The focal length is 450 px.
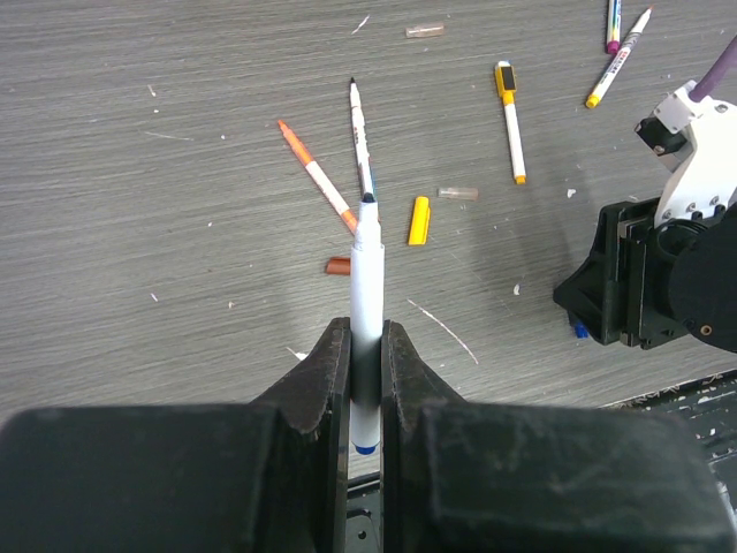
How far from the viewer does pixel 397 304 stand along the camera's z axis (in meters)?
0.370

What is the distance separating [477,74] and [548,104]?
73mm

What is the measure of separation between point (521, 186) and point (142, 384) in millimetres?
351

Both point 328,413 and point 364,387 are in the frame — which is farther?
point 364,387

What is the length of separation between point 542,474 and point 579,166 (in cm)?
43.9

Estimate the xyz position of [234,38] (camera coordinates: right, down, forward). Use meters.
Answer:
(-0.113, -0.201, 0.375)

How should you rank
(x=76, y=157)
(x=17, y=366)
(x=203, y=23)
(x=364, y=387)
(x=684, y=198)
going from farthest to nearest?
(x=203, y=23) → (x=76, y=157) → (x=17, y=366) → (x=684, y=198) → (x=364, y=387)

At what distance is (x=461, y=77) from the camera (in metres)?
0.405

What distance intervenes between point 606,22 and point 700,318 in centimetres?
34.0

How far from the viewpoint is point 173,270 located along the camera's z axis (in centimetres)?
34.5

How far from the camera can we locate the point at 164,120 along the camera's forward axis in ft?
1.173

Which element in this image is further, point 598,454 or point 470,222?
point 470,222

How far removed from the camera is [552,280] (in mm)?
396

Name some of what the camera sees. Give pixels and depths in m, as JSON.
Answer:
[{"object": "brown cap", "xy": [337, 266], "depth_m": 0.356}, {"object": "yellow cap", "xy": [420, 221], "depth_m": 0.372}, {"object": "yellow-ended pen", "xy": [510, 121], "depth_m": 0.400}, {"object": "dark-tipped pen", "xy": [359, 133], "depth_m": 0.376}, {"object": "white pen", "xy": [366, 281], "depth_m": 0.121}, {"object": "orange pen", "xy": [316, 177], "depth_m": 0.366}]

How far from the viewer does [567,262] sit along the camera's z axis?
400 millimetres

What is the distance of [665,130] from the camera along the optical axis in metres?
0.260

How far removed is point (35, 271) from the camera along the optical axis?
329 millimetres

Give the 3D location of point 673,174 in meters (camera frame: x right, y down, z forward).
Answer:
(0.179, -0.061, 0.262)
